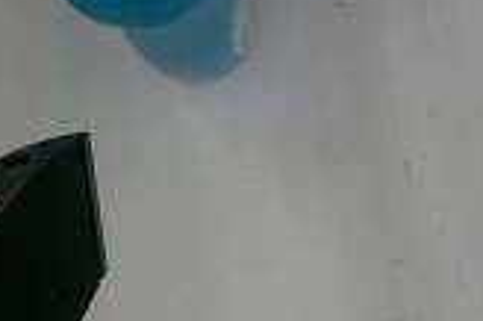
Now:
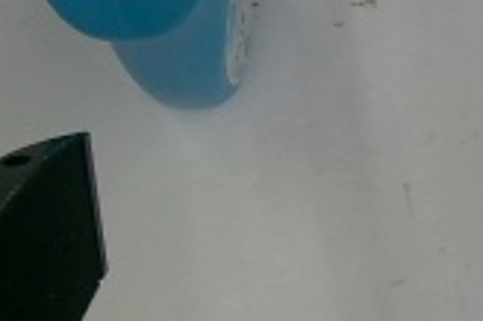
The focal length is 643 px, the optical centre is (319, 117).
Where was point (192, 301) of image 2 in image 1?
[192, 278]
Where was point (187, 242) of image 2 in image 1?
[187, 220]
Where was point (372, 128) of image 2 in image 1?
[372, 106]
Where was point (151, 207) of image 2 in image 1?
[152, 185]
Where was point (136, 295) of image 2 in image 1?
[137, 272]
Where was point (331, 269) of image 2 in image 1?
[331, 247]
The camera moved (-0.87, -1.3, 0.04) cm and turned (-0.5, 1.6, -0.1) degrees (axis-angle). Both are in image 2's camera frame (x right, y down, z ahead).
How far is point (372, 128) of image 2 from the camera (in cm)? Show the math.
Same point in image 1: (372, 106)
Lens distortion: small
With the camera's turn undone = (372, 106) rotated by (0.5, -1.6, 0.1) degrees = (354, 100)
Disparity in y = 100 - 128 = -28 px
Pixels from centre = 100 - 117 = -17 px
Depth = (focal length · move down - pixels from centre · move ahead) / disparity = (643 · (-1.3) - (-17) · 0.04) / (-28) = (-835.9 - (-0.68)) / (-28) = -835.22 / (-28) = 29.8 cm
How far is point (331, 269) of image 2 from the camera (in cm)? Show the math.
Same point in image 1: (331, 247)
Lens distortion: small
With the camera's turn undone = (331, 247) rotated by (0.5, -1.6, 0.1) degrees = (313, 241)
Disparity in y = 241 - 269 = -28 px
Pixels from centre = 241 - 117 = 124 px
Depth = (focal length · move down - pixels from centre · move ahead) / disparity = (643 · (-1.3) - 124 · 0.04) / (-28) = (-835.9 - 4.96) / (-28) = -840.86 / (-28) = 30.0 cm
